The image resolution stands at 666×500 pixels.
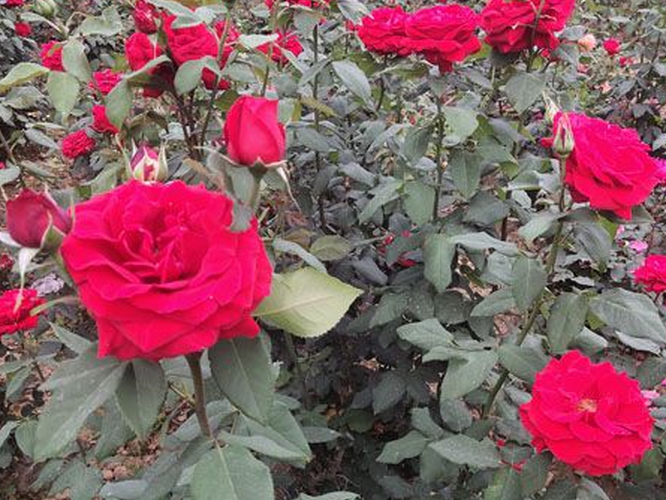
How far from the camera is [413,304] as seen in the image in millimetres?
1734

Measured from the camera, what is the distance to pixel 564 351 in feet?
4.32

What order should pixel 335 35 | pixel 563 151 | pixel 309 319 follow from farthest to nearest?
pixel 335 35 → pixel 563 151 → pixel 309 319

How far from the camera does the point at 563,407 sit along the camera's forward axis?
1131 mm

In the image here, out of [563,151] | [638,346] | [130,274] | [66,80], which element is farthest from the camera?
[638,346]

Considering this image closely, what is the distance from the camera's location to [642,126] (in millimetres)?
3835

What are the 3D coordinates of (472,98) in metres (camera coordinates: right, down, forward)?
(0.41, -0.45, 1.82)

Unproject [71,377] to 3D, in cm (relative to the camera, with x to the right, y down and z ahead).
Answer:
(-33, 16, 80)

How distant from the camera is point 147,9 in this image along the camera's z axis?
1504 millimetres

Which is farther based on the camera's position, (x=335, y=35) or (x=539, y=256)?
(x=335, y=35)

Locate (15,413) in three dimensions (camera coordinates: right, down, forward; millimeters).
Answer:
(-1301, 674, 2576)

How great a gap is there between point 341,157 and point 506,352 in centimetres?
94

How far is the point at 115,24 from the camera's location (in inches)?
59.9

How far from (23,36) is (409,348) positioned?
3873 millimetres

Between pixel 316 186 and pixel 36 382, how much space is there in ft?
5.01

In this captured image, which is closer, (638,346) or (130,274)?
(130,274)

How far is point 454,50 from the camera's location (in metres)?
1.55

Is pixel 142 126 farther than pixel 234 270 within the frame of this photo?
Yes

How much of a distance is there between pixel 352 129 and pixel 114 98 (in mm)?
1089

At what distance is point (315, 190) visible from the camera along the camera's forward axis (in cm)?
197

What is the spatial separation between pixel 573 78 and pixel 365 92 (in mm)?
1257

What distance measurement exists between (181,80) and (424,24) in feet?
2.10

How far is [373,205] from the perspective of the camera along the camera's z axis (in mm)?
1692
